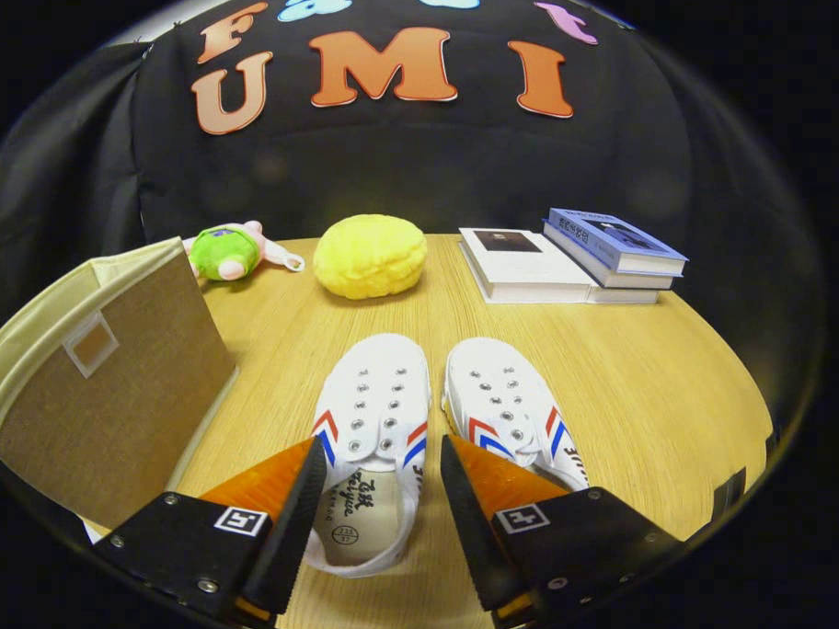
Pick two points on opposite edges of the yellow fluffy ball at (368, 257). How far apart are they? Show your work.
True size ≈ 14.7 cm
Endpoints: (314, 257), (424, 257)
Apparent size = 424 − 314 = 110 px
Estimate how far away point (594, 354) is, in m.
0.278
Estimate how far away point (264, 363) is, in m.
0.322
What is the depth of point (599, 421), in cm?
20.4
